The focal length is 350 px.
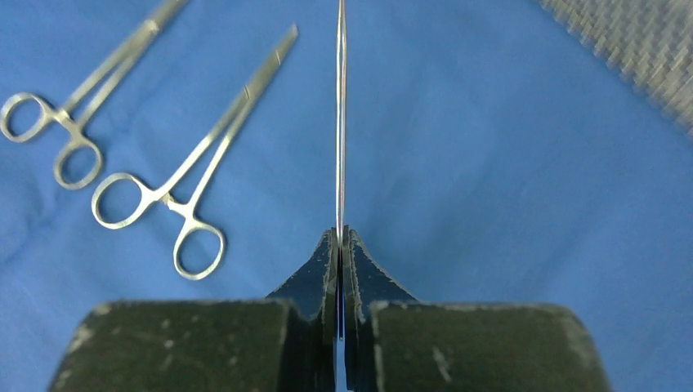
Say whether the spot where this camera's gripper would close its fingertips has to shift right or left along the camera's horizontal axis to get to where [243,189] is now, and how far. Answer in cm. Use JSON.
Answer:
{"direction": "left", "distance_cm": 5.1}

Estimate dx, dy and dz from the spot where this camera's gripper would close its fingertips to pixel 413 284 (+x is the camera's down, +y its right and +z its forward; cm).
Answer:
(3.0, 3.8, 3.8)

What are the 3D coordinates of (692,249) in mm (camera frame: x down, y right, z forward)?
(29, 196, 198)

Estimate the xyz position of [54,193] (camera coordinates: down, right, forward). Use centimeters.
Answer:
(-0.2, -14.7, 17.7)

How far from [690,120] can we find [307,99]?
209 mm

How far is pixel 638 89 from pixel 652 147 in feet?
0.111

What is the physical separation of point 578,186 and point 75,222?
26.7 centimetres

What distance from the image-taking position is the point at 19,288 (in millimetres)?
174

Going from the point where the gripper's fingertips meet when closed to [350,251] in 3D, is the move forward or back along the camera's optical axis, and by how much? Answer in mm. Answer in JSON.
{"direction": "back", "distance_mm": 34}

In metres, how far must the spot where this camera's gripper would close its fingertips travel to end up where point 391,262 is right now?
0.050

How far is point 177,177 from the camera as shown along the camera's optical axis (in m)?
0.181

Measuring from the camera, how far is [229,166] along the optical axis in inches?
7.24

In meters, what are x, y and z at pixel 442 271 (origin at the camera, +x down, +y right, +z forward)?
(0.040, 0.052, 0.189)

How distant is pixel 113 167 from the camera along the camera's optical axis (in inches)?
7.04

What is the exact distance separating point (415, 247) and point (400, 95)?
82 millimetres

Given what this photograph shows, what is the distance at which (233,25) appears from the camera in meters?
0.186

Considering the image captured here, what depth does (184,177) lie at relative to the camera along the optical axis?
0.595ft

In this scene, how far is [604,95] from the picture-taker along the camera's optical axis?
197 millimetres

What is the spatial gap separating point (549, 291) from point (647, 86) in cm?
12.4

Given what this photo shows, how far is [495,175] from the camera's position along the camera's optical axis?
7.56 inches

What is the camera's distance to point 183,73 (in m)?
0.184

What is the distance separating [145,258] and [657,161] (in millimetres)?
284
